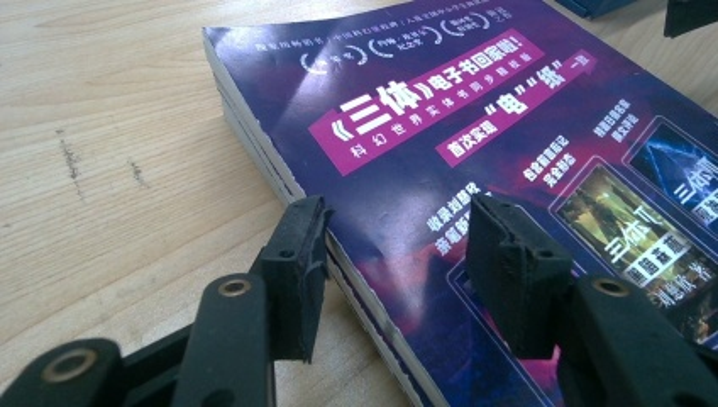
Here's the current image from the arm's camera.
Q: Find the distance between the spot at column 383, row 53 and the spot at column 229, row 114. Give it in centimeters.
A: 7.4 centimeters
Q: Has the spot at column 261, row 141 got more than 8 centimeters of space between it and the camera? True or false?
A: True
Q: Is the spot at column 229, row 114 nearer to the camera than the spot at column 310, row 273, or the other way round?
A: The spot at column 310, row 273
Q: need distance the spot at column 336, row 239 to the spot at column 310, row 273
Give it in centimeters.
A: 2.0 centimeters
Q: In this picture, how far from the camera is the spot at column 383, row 53 (centimeters)?
A: 16.4 centimeters
Q: Would you say the spot at column 336, row 239 lies more than 4.3 centimeters from where the camera is? True or false?
A: True
